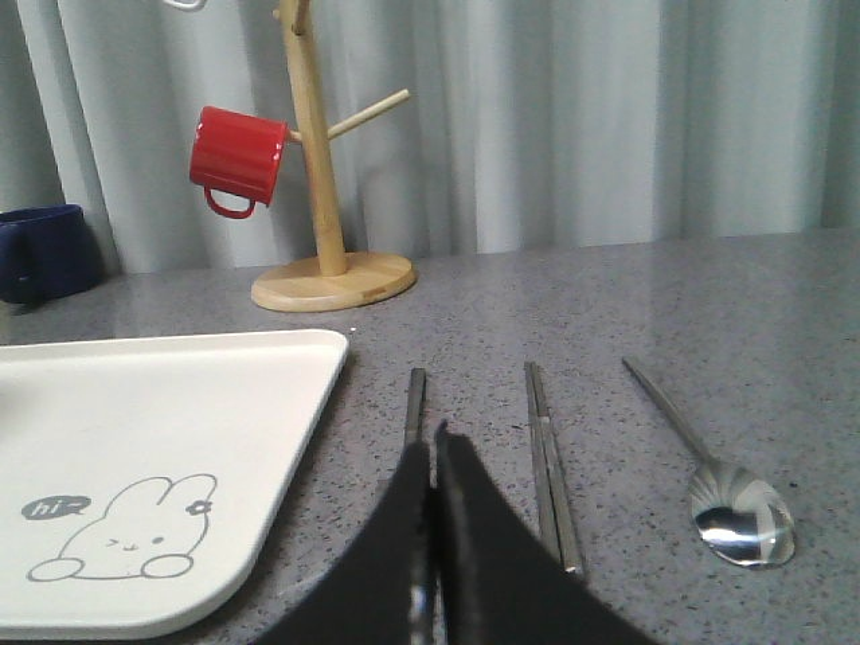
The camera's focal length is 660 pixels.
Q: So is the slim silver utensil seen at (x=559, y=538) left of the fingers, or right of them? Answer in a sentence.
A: To line up with the slim silver utensil seen at (x=559, y=538), the gripper must shift right.
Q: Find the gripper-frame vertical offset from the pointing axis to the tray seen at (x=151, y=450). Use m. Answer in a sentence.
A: The up/down move of the end effector in its own frame that lines it up with the tray seen at (x=151, y=450) is 0.12 metres down.
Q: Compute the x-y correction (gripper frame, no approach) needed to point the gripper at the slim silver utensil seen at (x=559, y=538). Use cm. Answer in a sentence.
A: The in-plane displacement from the gripper axis to the slim silver utensil seen at (x=559, y=538) amounts to 5 centimetres right and 11 centimetres down.
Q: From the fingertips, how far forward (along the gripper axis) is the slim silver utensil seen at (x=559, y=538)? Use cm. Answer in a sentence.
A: The remaining forward travel before the fingers are even with the slim silver utensil seen at (x=559, y=538) is 12 centimetres.
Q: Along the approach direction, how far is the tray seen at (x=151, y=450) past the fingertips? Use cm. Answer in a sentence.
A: The forward distance from the fingertips along the approach axis to the tray seen at (x=151, y=450) is 20 centimetres.
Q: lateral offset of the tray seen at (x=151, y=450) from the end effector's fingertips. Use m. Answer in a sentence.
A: The horizontal offset in the image from the tool tip to the tray seen at (x=151, y=450) is 0.15 metres left.
